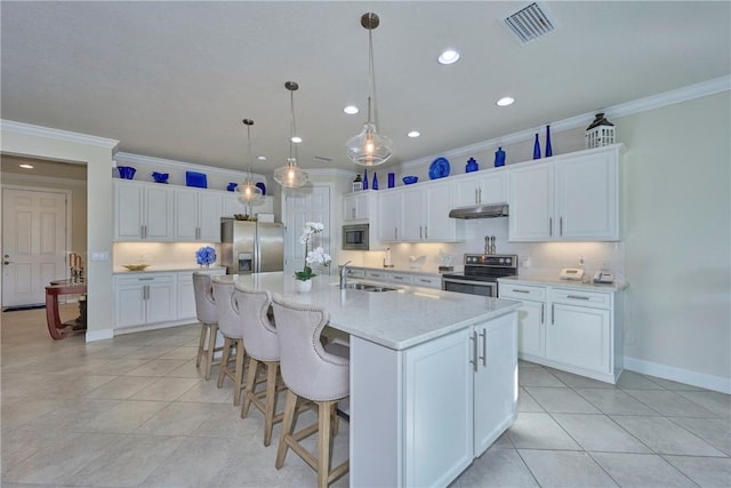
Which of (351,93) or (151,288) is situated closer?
(351,93)

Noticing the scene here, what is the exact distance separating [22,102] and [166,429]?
351cm

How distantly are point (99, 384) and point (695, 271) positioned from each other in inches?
221

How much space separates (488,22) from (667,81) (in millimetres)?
2015

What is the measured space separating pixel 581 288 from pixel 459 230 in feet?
5.83

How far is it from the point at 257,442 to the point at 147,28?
2834 millimetres

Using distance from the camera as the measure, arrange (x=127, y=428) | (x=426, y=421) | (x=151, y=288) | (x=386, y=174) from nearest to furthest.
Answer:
(x=426, y=421) < (x=127, y=428) < (x=151, y=288) < (x=386, y=174)

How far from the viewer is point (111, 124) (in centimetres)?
375

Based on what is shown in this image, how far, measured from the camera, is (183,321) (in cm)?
511

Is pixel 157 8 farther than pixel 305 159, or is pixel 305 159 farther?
pixel 305 159

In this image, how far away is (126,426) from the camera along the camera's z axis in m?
2.27

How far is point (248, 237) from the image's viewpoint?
552 centimetres

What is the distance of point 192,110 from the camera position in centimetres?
336

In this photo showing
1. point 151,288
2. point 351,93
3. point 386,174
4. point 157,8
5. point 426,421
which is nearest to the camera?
point 426,421

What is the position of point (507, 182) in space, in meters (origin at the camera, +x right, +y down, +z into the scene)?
(1.73, -0.75, 3.85)

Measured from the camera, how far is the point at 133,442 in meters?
2.09

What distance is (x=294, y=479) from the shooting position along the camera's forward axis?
5.82 ft

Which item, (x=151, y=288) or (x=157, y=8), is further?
(x=151, y=288)

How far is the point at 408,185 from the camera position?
16.5 ft

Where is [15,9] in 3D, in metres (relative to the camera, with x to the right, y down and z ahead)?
(-2.12, -1.42, 1.91)

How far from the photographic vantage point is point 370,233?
5457 mm

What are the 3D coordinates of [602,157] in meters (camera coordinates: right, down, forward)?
(2.35, -0.86, 3.13)

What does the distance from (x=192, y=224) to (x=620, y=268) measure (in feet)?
19.8
